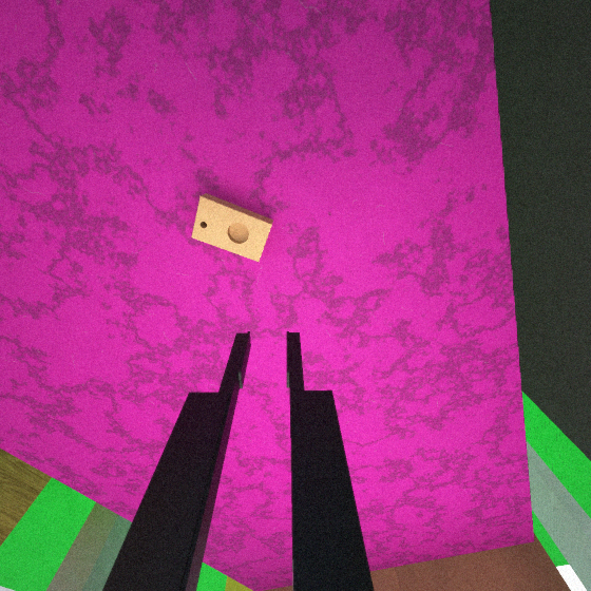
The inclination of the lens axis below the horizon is 61 degrees.
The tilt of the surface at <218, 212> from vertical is 90 degrees.
